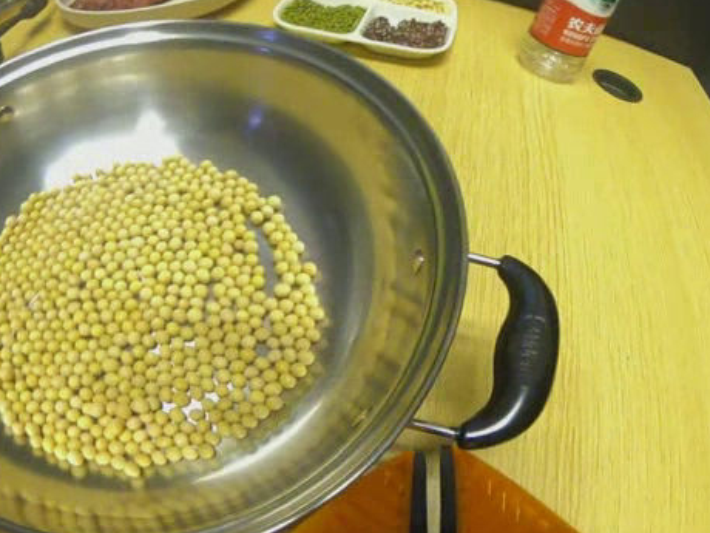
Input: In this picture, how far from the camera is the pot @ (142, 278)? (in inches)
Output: 8.1
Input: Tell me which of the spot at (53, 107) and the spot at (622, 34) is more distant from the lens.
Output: spot at (622, 34)
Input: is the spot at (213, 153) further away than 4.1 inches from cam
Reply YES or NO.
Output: YES
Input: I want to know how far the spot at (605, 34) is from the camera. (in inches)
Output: 19.0
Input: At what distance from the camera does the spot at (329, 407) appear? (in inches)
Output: 6.7
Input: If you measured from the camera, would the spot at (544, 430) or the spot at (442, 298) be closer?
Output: spot at (442, 298)
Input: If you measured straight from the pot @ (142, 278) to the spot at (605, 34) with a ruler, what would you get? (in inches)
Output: 22.8
